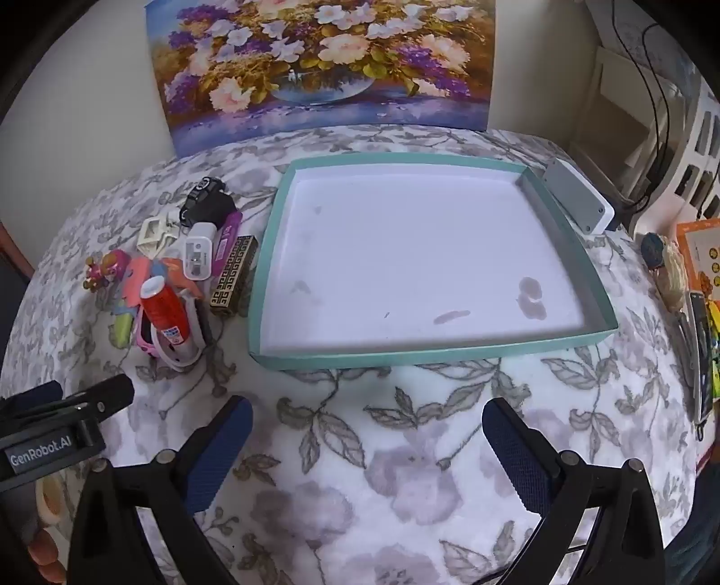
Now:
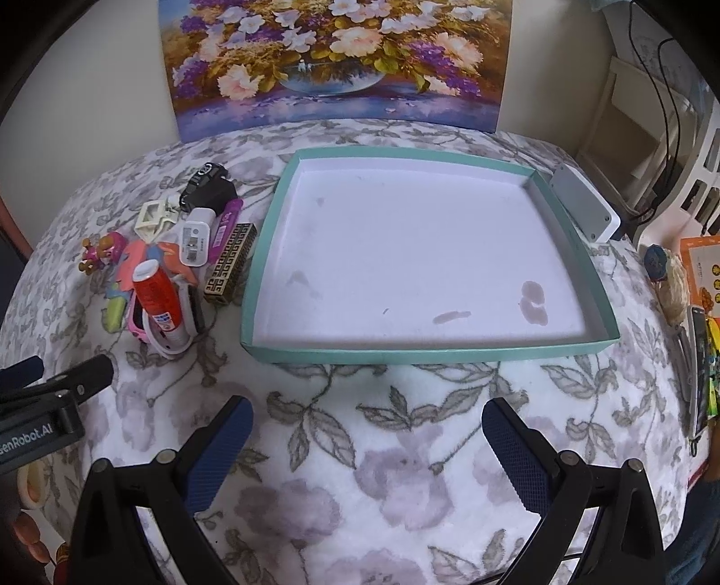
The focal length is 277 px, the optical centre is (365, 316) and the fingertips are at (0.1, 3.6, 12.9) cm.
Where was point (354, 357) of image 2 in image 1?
[358, 361]
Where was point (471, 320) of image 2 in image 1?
[470, 318]
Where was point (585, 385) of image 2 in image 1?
[586, 376]
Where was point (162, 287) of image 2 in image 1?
[169, 302]
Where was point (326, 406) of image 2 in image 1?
[334, 409]
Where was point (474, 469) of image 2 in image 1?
[481, 462]
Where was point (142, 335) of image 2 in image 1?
[151, 349]
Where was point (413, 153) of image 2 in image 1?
[406, 157]
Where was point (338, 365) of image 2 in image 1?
[344, 369]
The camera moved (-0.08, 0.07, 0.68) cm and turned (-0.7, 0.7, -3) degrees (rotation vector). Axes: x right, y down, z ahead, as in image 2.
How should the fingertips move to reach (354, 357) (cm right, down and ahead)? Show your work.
Same point in image 1: (358, 361)
Lens distortion: small
With the camera's turn undone = (358, 361) rotated by (0.7, -0.7, 3) degrees = (352, 357)
Disparity in x = 352 - 354 = -2 px, too small to triangulate
Depth by eye ≈ 16.4 cm
Right of the camera = (x - centre x) × depth / focal length = (354 - 365) × 16.4 / 277 = -0.7 cm
Down from the camera = (y - centre y) × depth / focal length = (357 - 316) × 16.4 / 277 = 2.4 cm
Offset = (right, down, depth) - fingertips = (-0.7, 2.4, 16.4) - (0.1, 3.6, 12.9) = (-0.8, -1.2, 3.5) cm
If I closed now, would that point be between the fingertips? no
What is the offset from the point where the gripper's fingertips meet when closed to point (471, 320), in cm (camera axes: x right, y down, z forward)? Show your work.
Same point in image 1: (470, 318)
Lens distortion: small
With the camera's turn undone = (470, 318) rotated by (0.7, -0.7, 3) degrees = (466, 320)
Disparity in x = 466 - 471 = -5 px, too small to triangulate
Depth by eye ≈ 19.8 cm
Right of the camera ≈ 8.0 cm
Down from the camera ≈ 0.3 cm
Offset = (right, down, depth) - fingertips = (8.0, 0.3, 19.8) - (0.1, 3.6, 12.9) = (7.9, -3.3, 6.9) cm
If I closed now, would that point be between the fingertips? no
